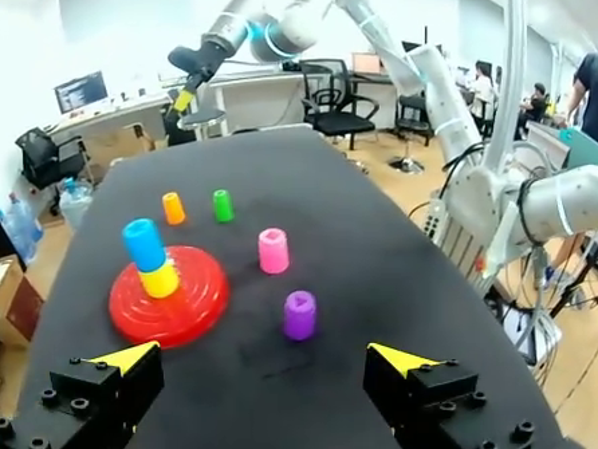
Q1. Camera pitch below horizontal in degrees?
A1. 35°

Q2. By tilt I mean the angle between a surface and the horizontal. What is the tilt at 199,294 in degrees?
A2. 3°

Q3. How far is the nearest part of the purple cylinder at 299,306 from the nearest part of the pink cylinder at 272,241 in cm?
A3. 9.1 centimeters

